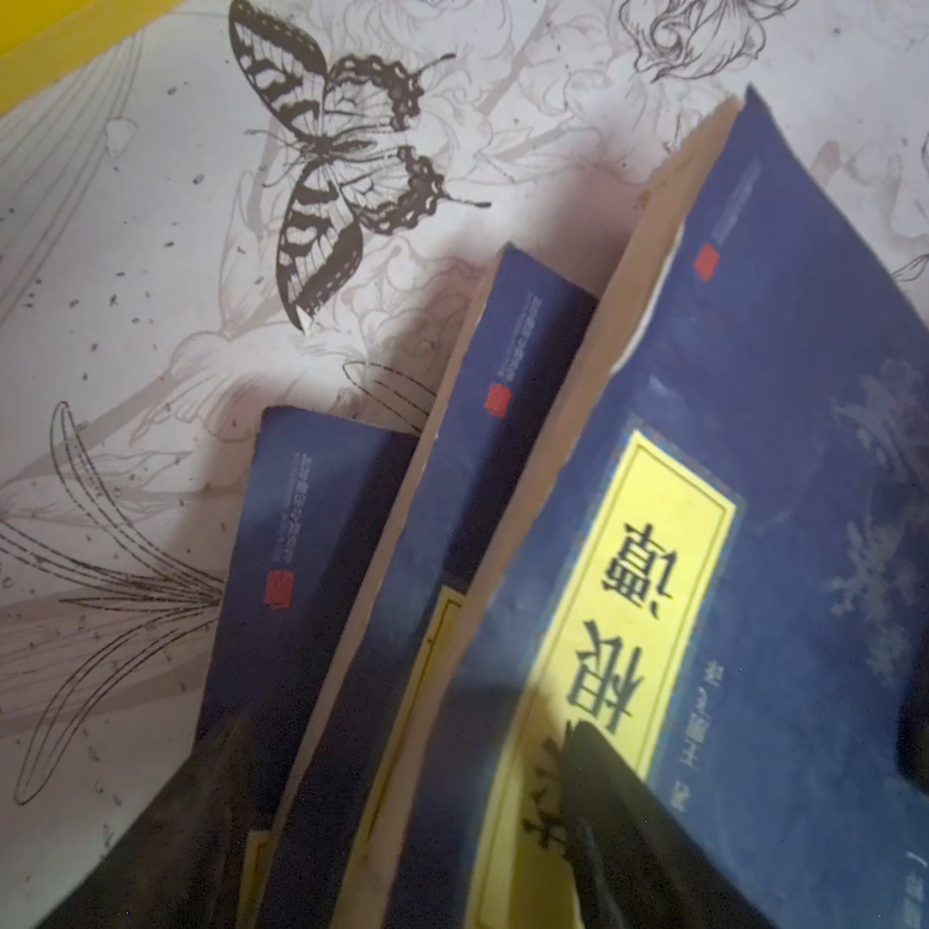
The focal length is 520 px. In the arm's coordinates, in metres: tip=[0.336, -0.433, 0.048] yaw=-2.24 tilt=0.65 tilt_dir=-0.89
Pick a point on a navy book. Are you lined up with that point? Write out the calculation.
Navy book: pixel (523, 327)
Going straight down, the gripper lands at: (400, 755)
Gap right in the picture ~ 0.030 m
Gap up in the picture ~ 0.081 m
Picture right, in the arm's axes = (cos(yaw), sin(yaw)) = (cos(-2.24), sin(-2.24)) = (-0.620, -0.784)
Picture up, in the arm's axes = (-sin(yaw), cos(yaw)) = (0.784, -0.620)
Move = gap right * picture right + gap up * picture up = 0.030 * (-0.620, -0.784) + 0.081 * (0.784, -0.620) = (0.045, -0.074) m
New position = tip + move = (0.336, -0.433) + (0.045, -0.074) = (0.381, -0.507) m
Distance to move = sqrt(0.045**2 + (-0.074)**2) = 0.087 m
Lined up (within 0.02 m)? 0.087 >= 0.02, so no
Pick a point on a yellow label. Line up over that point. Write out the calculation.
Yellow label: pixel (622, 624)
Going straight down, the gripper lands at: (400, 755)
Gap right in the picture ~ 0.043 m
Gap up in the picture ~ 0.021 m
Picture right, in the arm's axes = (cos(yaw), sin(yaw)) = (cos(-2.24), sin(-2.24)) = (-0.620, -0.784)
Picture up, in the arm's axes = (-sin(yaw), cos(yaw)) = (0.784, -0.620)
Move = gap right * picture right + gap up * picture up = 0.043 * (-0.620, -0.784) + 0.021 * (0.784, -0.620) = (-0.010, -0.047) m
New position = tip + move = (0.336, -0.433) + (-0.010, -0.047) = (0.326, -0.480) m
Distance to move = sqrt((-0.010)**2 + (-0.047)**2) = 0.048 m
Already lined up (within 0.02 m)? 0.048 >= 0.02, so no
